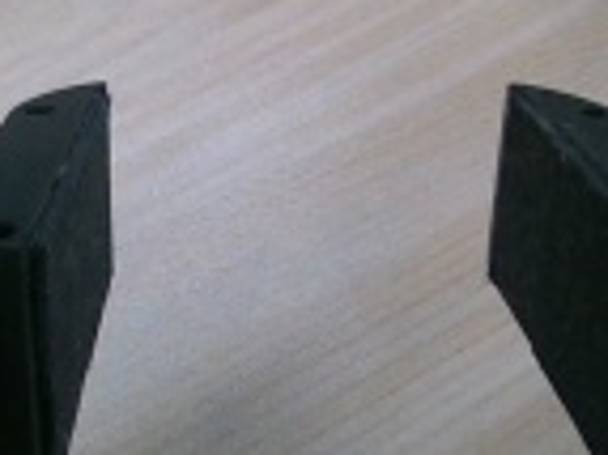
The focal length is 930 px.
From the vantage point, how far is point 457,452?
0.454 ft

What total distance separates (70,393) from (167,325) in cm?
5.2

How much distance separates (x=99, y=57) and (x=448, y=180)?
65mm

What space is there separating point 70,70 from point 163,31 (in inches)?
0.74

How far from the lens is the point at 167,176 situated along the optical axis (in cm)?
15.2

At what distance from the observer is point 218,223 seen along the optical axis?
0.150 metres

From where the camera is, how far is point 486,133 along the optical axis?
166mm

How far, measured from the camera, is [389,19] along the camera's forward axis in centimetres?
17.5

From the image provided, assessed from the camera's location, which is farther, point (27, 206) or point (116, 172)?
point (116, 172)

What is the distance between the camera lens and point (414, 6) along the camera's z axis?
0.584ft

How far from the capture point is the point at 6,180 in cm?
8.4

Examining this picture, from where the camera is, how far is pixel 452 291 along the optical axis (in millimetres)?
151

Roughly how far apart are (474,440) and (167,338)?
48 mm

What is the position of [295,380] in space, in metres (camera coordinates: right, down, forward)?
(-0.002, 0.023, 0.139)

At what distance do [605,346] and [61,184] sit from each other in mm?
50

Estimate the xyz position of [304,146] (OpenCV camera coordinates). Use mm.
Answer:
(0, -14, 159)

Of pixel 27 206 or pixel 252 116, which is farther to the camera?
pixel 252 116

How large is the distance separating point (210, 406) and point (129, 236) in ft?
0.099

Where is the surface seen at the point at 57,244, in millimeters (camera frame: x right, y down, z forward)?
(-22, 1, 80)

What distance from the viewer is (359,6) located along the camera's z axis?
6.92 inches
